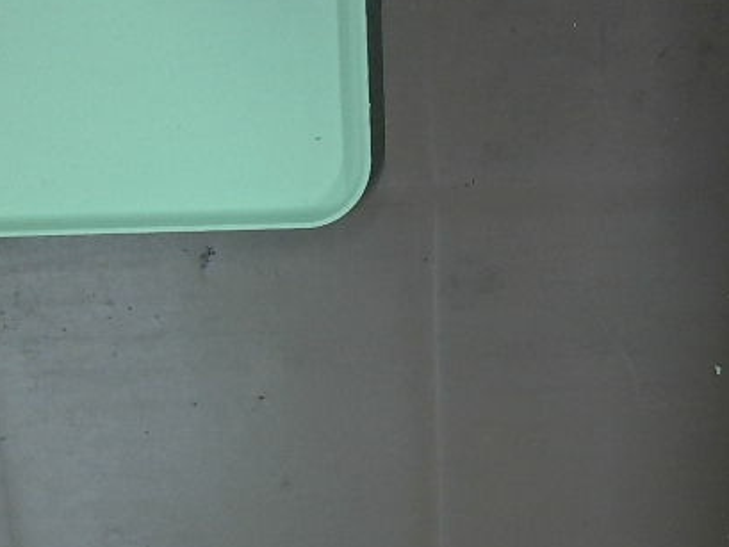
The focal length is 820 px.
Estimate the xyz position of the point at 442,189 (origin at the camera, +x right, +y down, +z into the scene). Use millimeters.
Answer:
(41, -44, 435)

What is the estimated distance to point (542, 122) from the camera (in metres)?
0.43

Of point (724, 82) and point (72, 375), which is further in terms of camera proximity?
point (72, 375)

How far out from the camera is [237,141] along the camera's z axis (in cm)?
43.2

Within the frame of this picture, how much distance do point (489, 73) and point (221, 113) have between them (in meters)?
0.14

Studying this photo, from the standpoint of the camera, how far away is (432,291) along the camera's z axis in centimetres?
44.4

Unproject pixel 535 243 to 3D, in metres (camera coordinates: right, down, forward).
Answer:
(0.092, -0.016, 0.438)

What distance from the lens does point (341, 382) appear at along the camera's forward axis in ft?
1.49

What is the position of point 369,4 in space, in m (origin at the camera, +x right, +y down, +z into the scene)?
(0.003, -0.134, 0.419)

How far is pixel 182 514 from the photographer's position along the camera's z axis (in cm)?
46.7

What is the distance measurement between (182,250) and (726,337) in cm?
29.9

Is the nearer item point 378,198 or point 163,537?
point 378,198

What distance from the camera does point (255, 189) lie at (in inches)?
17.16

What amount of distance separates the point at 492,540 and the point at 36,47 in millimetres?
360

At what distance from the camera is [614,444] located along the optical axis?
0.46 meters

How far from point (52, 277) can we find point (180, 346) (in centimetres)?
7.6

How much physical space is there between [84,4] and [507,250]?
0.811 feet

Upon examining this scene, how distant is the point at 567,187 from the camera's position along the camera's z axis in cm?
43.3

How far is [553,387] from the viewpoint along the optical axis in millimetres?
451

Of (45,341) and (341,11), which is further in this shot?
(45,341)

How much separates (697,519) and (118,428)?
0.33 m
